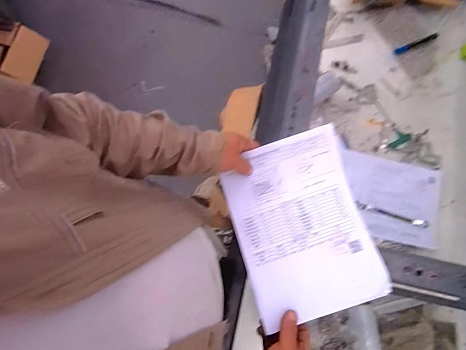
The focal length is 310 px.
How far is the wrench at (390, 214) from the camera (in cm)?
82.0
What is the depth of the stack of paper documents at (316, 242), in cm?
52.3
